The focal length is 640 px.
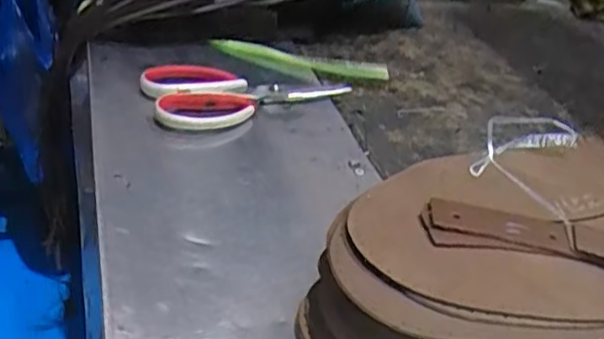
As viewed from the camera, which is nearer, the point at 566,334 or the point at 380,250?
the point at 566,334

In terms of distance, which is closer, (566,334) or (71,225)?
(566,334)

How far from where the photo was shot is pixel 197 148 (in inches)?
22.05

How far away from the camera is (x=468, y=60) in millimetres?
811

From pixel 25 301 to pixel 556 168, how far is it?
4.065ft

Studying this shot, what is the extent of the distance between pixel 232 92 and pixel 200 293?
0.227m

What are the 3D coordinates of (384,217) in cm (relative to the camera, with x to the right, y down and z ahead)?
(5.0, 2.9, 39.3)

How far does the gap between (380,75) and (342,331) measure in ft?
1.315

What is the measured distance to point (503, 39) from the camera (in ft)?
2.909

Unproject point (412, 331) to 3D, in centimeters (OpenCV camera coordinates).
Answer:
(5.6, 8.1, 32.3)

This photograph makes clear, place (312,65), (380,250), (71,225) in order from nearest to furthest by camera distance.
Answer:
(380,250), (312,65), (71,225)

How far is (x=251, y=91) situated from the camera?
60.1 centimetres

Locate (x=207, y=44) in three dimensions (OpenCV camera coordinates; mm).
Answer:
(-93, -124, 628)

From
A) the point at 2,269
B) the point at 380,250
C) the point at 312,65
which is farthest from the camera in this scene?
the point at 2,269

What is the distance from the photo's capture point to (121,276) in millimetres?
413

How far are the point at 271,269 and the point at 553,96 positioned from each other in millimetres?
486

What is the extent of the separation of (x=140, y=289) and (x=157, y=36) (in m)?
0.339

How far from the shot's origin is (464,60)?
0.804 meters

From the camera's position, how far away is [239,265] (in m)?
0.444

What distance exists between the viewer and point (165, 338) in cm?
37.8

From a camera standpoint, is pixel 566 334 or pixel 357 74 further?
pixel 357 74

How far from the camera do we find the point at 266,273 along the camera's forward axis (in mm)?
443

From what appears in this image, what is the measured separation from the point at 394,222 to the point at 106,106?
0.307 metres
